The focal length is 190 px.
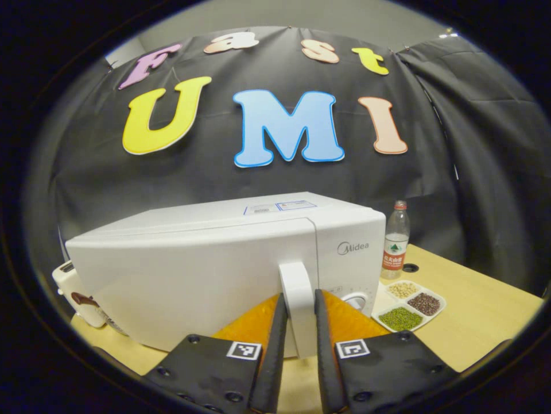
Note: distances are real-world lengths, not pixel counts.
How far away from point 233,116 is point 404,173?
0.658 metres

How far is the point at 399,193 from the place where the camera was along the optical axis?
1.887 feet

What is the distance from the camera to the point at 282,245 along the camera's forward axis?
14.6cm

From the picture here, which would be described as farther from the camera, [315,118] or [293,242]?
[315,118]

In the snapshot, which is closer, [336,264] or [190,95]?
[336,264]

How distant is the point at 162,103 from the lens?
46.3 cm

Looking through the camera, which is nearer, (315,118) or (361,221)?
(361,221)

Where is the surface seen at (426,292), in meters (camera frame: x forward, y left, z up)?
(0.274, -0.344, -0.229)

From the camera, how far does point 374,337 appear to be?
6.0 centimetres

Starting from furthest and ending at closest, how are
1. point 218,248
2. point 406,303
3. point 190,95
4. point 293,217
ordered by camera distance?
point 190,95, point 406,303, point 293,217, point 218,248

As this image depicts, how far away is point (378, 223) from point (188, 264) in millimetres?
178

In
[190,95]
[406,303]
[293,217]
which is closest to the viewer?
[293,217]

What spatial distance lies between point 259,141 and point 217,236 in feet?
1.474

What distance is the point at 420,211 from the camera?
577 mm

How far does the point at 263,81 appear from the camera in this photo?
19.59 inches

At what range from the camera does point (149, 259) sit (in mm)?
138

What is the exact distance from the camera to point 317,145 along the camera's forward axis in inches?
21.32

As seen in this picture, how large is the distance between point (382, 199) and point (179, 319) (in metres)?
0.672

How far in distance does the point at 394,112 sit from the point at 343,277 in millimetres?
825

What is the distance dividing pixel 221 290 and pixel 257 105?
57.8 centimetres

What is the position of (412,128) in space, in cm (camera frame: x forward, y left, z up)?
(58.2, -60.3, 41.3)

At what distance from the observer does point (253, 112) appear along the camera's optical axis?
506 millimetres

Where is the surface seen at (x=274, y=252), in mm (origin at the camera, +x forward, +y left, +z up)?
(146, 1, -42)
